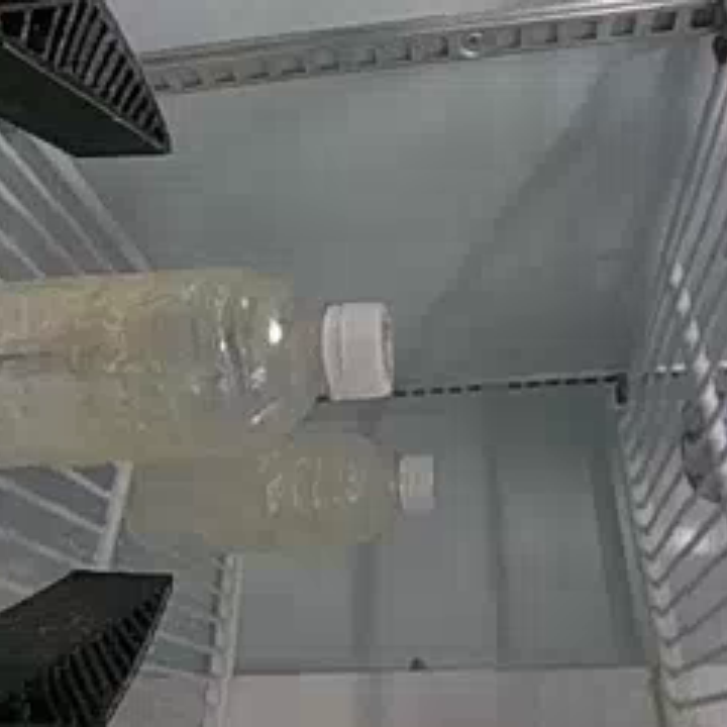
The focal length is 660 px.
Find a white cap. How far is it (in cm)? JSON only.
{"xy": [358, 322], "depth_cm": 19.8}
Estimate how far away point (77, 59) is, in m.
0.135
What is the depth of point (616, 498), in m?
0.472
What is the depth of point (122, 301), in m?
0.192
